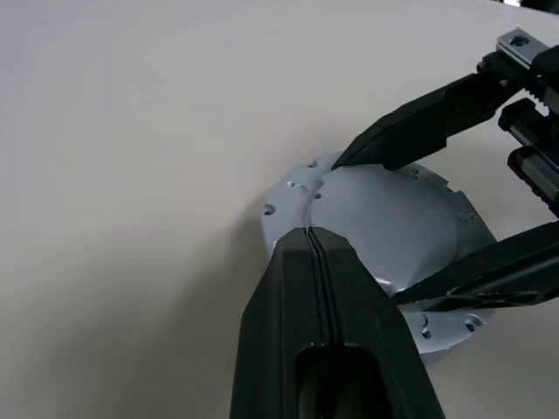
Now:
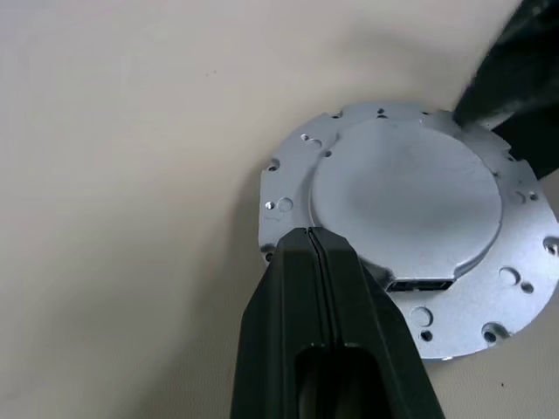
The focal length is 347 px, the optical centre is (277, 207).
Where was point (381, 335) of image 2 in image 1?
on the gripper
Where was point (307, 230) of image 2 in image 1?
on the gripper
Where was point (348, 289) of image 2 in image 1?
on the gripper
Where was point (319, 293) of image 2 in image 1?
on the gripper
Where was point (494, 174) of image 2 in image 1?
moved
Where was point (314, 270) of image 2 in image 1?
on the gripper
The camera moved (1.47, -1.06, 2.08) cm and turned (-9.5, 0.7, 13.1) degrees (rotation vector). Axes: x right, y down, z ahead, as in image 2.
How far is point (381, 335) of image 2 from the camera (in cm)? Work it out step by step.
Same point in image 1: it moves with the camera, so can't triangulate
Depth ≈ 5.7 cm
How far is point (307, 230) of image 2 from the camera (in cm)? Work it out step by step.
Same point in image 1: it moves with the camera, so can't triangulate
Depth ≈ 9.2 cm
